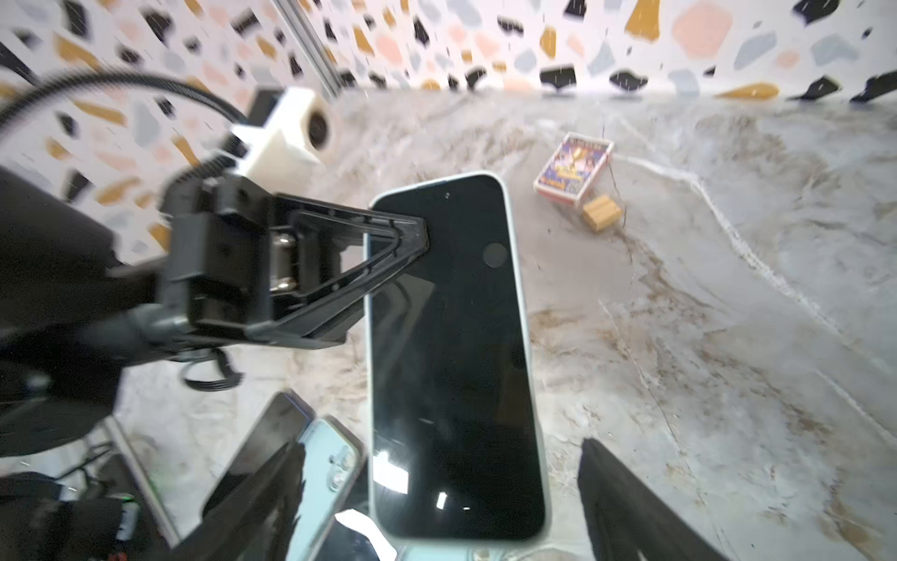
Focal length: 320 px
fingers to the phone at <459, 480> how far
0.04 m

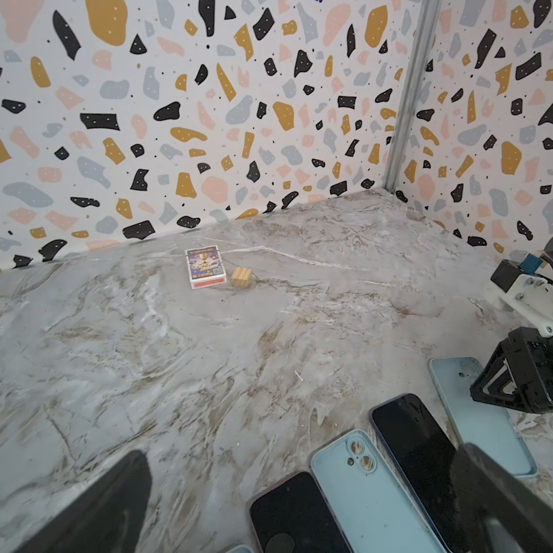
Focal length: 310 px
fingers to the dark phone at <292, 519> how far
0.25 m

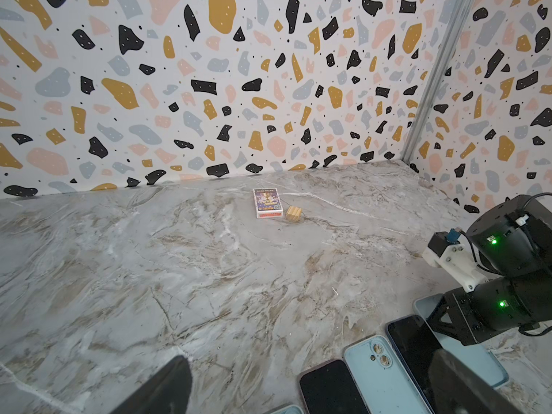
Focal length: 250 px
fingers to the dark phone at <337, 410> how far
0.27 m

